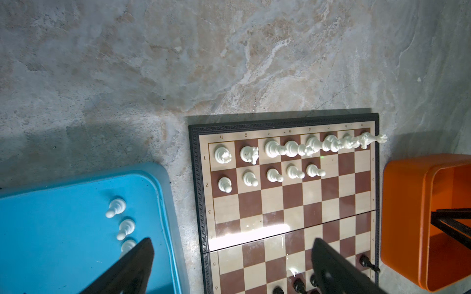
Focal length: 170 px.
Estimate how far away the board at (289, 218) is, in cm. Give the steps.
Actual span: about 21.4 cm
Opposite edges: (283, 119), (294, 279)
Apparent span = sqrt((294 - 283)^2 + (279 - 119)^2) = 160 px
Depth = focal length * actual span / apparent span = 170 * 21.4 / 160 = 22.7 cm
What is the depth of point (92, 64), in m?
0.174
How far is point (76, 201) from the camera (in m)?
0.178
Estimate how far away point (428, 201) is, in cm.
23.5
